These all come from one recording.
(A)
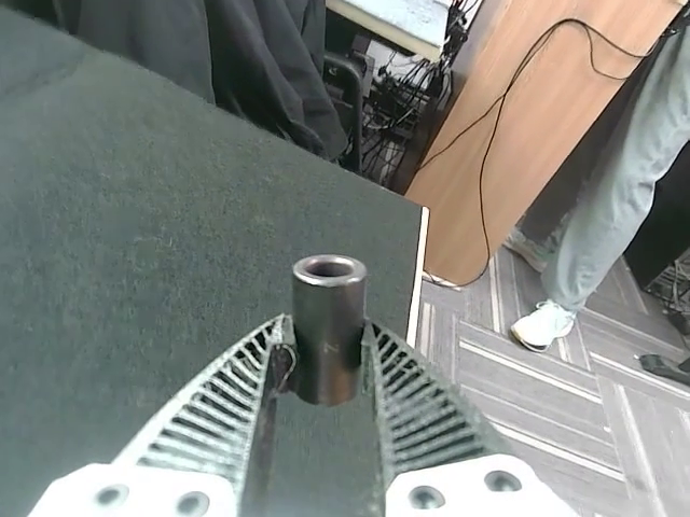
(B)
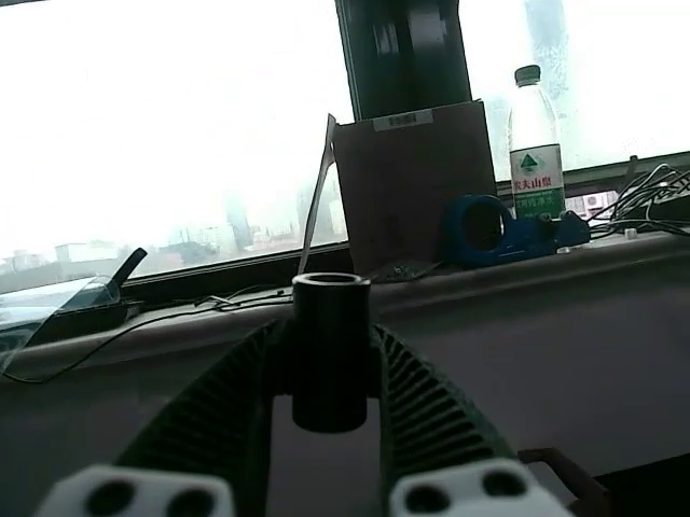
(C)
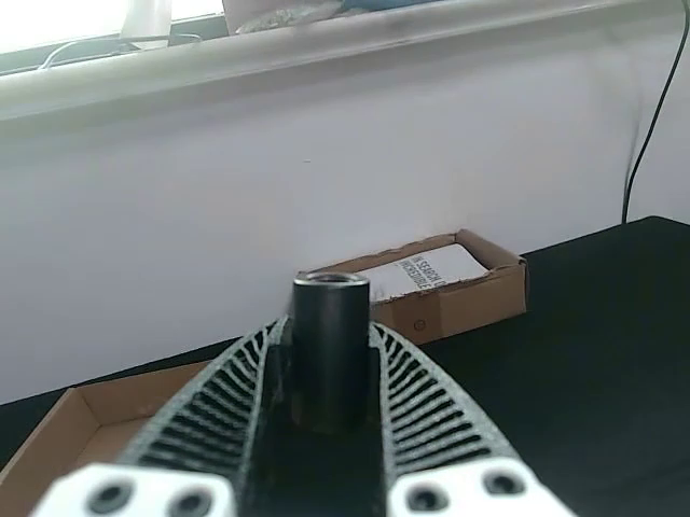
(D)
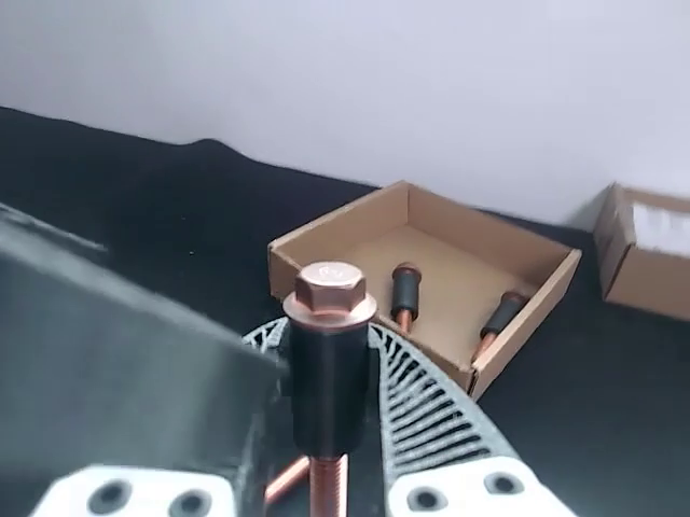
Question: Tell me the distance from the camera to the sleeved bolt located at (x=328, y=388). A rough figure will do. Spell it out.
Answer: Twelve centimetres.

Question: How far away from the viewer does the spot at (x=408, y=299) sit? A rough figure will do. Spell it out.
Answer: Thirty-four centimetres.

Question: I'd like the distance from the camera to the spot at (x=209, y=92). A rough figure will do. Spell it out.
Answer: Fifty-one centimetres.

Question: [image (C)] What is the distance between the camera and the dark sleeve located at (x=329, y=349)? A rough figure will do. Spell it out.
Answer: Twelve centimetres.

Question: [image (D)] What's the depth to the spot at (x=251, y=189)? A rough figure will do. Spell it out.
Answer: Fifty-three centimetres.

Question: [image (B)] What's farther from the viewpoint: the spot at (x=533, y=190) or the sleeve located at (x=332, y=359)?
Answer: The spot at (x=533, y=190).

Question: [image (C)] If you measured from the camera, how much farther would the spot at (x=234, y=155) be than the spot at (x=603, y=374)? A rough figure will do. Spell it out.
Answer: Eleven centimetres.

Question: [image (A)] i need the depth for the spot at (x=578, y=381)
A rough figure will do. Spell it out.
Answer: One hundred forty-six centimetres.

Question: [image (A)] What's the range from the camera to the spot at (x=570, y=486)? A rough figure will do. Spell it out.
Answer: One hundred eighteen centimetres.

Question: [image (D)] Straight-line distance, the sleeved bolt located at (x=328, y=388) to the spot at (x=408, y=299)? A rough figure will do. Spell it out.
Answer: Twenty-three centimetres.

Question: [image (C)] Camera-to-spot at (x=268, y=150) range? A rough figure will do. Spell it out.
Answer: Forty-six centimetres.

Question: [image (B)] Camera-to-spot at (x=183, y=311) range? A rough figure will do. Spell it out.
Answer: Fifty-seven centimetres.

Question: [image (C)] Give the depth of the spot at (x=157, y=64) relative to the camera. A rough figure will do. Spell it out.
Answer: Thirty-nine centimetres.

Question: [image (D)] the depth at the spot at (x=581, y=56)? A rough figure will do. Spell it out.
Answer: Thirty-nine centimetres.

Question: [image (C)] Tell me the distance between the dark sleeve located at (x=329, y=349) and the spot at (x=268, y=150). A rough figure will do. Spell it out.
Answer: Thirty-six centimetres.

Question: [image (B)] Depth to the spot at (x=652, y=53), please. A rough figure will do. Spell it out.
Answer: One hundred three centimetres.

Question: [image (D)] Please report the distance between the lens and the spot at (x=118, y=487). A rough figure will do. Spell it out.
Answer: Seven centimetres.

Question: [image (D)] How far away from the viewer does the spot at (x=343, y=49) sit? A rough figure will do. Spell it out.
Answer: Forty-four centimetres.

